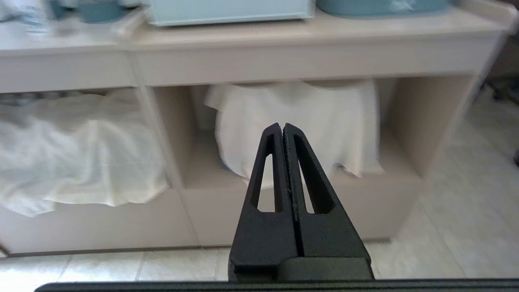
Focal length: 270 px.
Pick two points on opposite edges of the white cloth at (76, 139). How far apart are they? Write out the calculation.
Real span ≈ 39.4 cm
Opposite edges: (71, 96), (84, 203)
Span in pixels = √((84 − 71)² + (203 − 96)²) = 108 px
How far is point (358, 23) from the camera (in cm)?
61.8
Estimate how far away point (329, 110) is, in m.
0.797
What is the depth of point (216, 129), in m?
1.113
